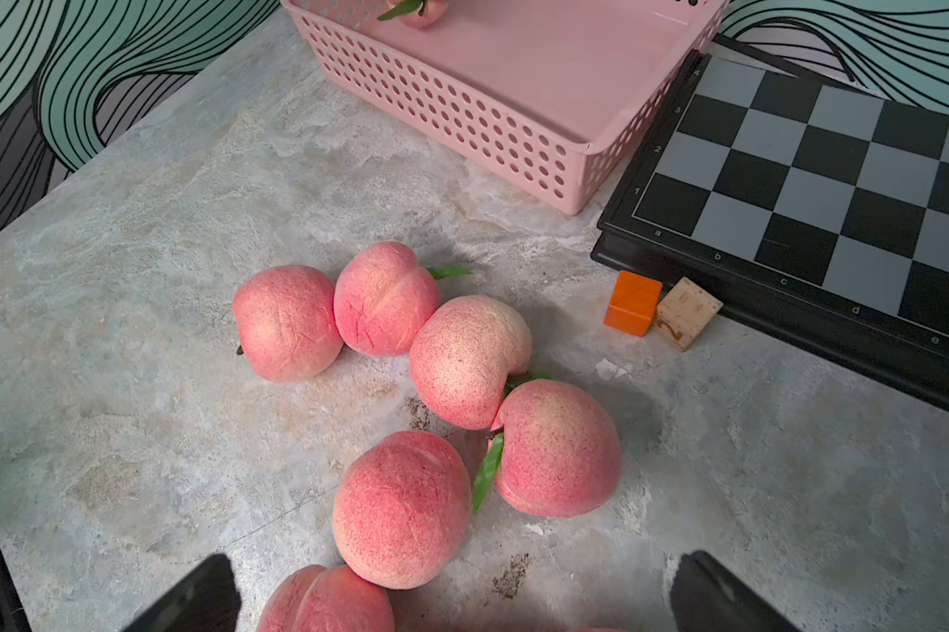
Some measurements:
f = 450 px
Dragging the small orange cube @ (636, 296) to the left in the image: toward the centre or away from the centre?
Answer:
Toward the centre.
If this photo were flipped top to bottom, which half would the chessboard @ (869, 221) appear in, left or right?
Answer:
Right.
